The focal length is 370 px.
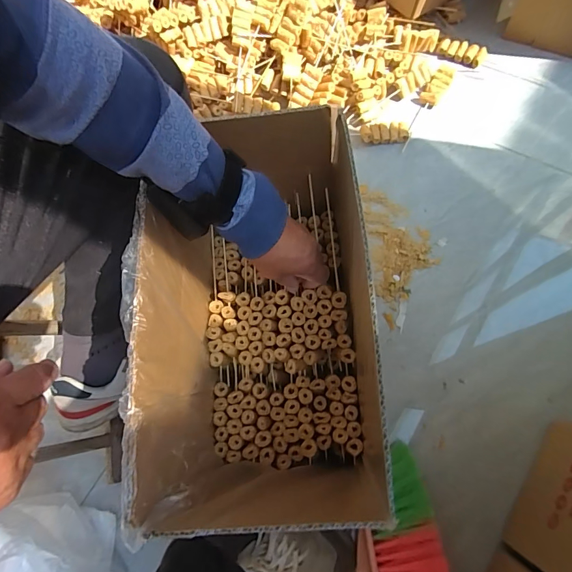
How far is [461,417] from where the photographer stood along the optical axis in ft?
1.86

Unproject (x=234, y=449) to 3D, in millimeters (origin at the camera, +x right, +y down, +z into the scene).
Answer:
(-66, 208, 466)

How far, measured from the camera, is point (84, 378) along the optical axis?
0.51 meters

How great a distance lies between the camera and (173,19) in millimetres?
709

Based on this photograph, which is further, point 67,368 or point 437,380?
point 437,380

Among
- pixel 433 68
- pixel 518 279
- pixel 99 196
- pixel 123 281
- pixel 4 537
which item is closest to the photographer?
pixel 123 281

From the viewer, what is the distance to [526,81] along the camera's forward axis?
737 millimetres

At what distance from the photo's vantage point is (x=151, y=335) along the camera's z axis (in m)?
0.33

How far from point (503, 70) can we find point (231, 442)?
87.6 centimetres

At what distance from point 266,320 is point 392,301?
0.25m

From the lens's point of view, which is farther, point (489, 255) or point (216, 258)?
point (489, 255)

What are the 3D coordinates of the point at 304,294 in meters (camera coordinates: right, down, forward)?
(0.024, 0.011, 0.475)

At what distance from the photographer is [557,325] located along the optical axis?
0.59m

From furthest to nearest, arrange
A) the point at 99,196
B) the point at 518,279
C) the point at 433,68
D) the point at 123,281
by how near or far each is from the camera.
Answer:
the point at 433,68 → the point at 518,279 → the point at 99,196 → the point at 123,281

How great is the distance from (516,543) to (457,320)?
0.31 metres

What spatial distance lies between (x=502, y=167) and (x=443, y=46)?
11.93 inches

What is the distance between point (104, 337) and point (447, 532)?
0.55 meters

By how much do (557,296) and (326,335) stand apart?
0.42 metres

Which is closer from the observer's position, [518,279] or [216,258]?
[216,258]

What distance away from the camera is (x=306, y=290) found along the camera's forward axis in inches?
18.64

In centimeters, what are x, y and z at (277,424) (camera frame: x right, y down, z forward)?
(-1.2, 18.0, 47.7)

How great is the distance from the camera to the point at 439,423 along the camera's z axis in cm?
56.6

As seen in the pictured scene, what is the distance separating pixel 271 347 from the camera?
48.6 cm
